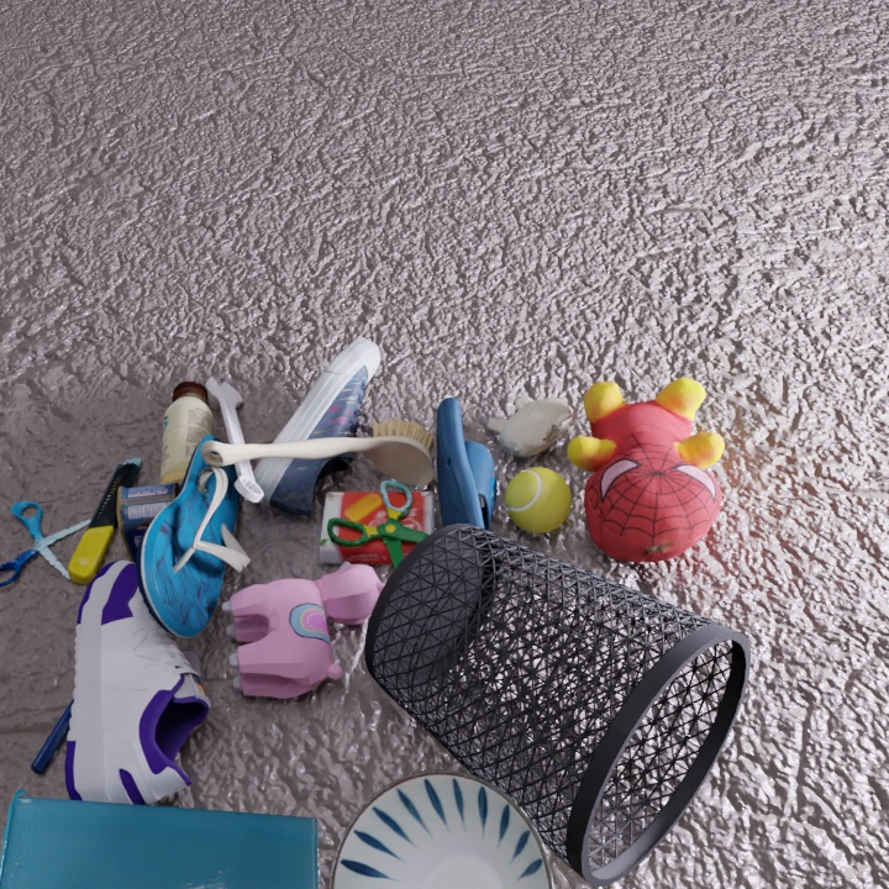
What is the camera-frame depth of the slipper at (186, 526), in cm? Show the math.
Edges: (209, 437), (180, 637)
Physical span across the view ≈ 19.4 cm
Apparent span = √((209 − 180)² + (637 − 437)²) = 202 px
Focal length ≈ 1130 px
Depth = focal length × physical span ÷ apparent span = 1130 × 19.4 ÷ 202 = 108.5 cm
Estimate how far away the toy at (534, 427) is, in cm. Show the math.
Edges: (501, 446), (566, 402)
Physical span across the view ≈ 8.3 cm
Apparent span = √((566 − 501)² + (446 − 402)²) = 78 px
Depth = focal length × physical span ÷ apparent span = 1130 × 8.3 ÷ 78 = 120.2 cm
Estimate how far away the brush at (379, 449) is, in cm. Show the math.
Edges: (202, 446), (435, 470)
Physical span across the view ≈ 23.4 cm
Apparent span = √((435 − 202)² + (470 − 446)²) = 234 px
Depth = focal length × physical span ÷ apparent span = 1130 × 23.4 ÷ 234 = 113.0 cm
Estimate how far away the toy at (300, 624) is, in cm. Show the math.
Edges: (223, 605), (374, 605)
Physical span across the view ≈ 14.0 cm
Apparent span = 374 − 223 = 151 px
Depth = focal length × physical span ÷ apparent span = 1130 × 14.0 ÷ 151 = 104.8 cm
